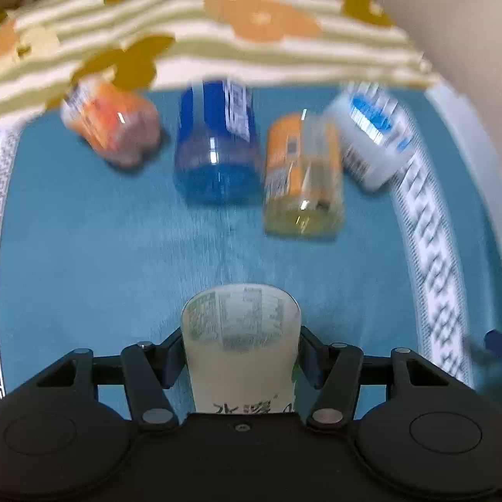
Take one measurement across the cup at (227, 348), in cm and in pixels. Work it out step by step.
Physical span: about 5.0 cm
Opposite edges: (184, 348), (297, 348)
Span in pixels = 297 - 184 = 113 px
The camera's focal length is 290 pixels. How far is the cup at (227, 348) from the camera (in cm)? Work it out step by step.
Depth = focal length * physical span / span in pixels = 290 * 5.0 / 113 = 12.8 cm
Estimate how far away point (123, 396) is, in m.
0.197
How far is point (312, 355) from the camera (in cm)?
10.9
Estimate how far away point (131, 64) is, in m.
0.442
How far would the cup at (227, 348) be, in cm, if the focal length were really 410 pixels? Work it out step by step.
Depth = focal length * physical span / span in pixels = 410 * 5.0 / 113 = 18.1 cm
